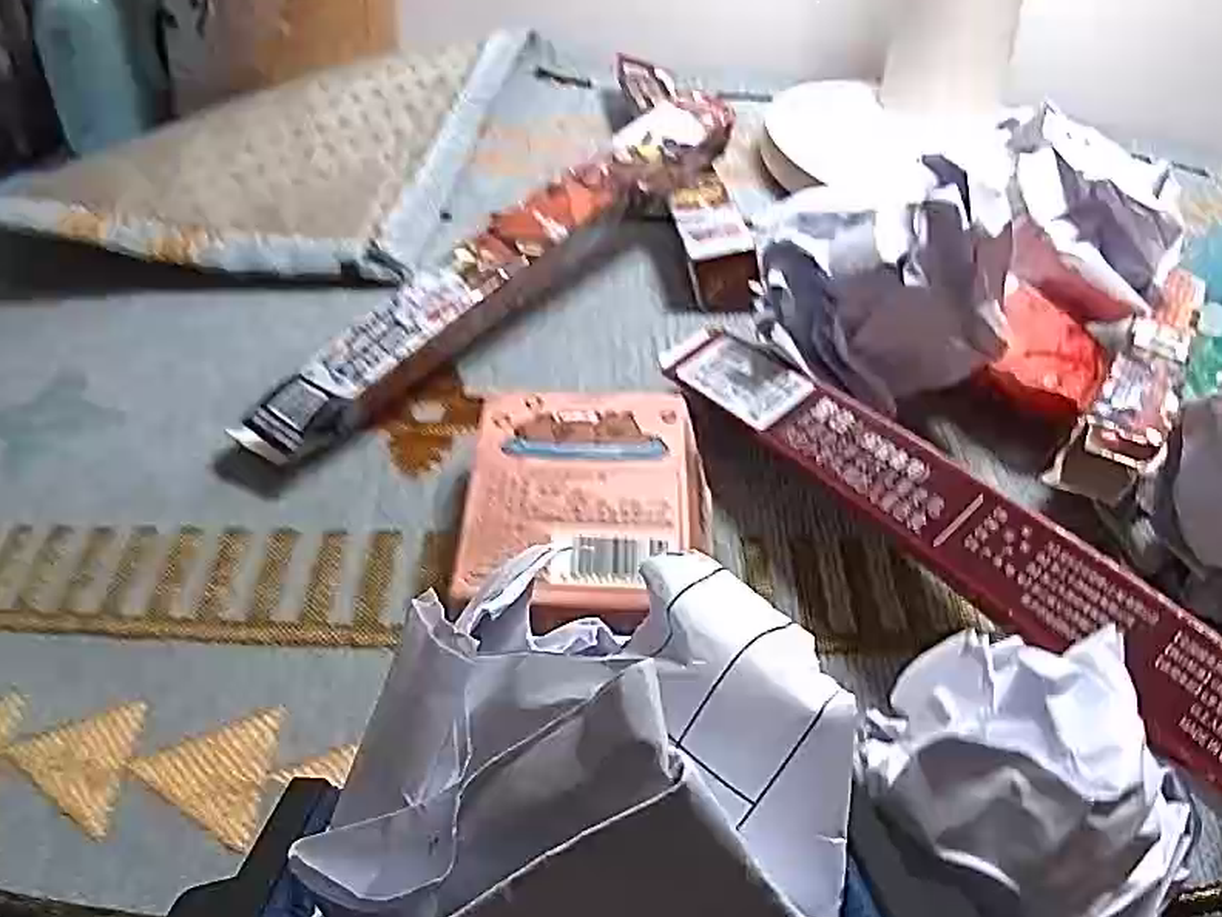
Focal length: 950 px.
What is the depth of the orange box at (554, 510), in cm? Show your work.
Real size ≈ 4.2 cm
Endpoints: (466, 510), (704, 510)
Size in the image = 704 - 466 = 238 px
Depth = focal length · real size / size in the image = 950 · 4.2 / 238 = 16.8 cm
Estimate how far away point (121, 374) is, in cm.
23.1
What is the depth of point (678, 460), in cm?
17.7
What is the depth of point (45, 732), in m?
0.154
